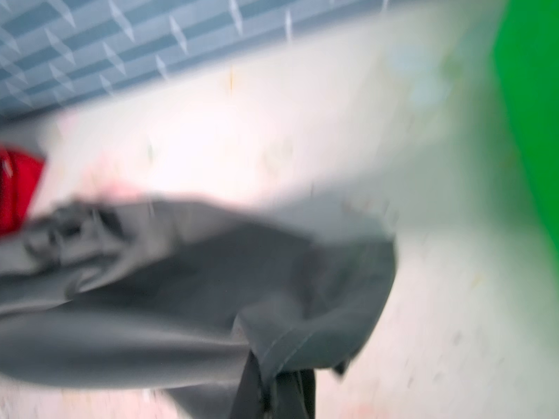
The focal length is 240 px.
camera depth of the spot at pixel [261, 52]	32 centimeters
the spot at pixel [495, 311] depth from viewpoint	19 centimeters
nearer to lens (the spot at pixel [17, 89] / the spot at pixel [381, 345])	the spot at pixel [381, 345]
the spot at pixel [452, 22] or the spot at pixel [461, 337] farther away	the spot at pixel [452, 22]
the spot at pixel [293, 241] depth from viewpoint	24 centimeters
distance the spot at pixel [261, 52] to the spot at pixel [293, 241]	25 centimeters
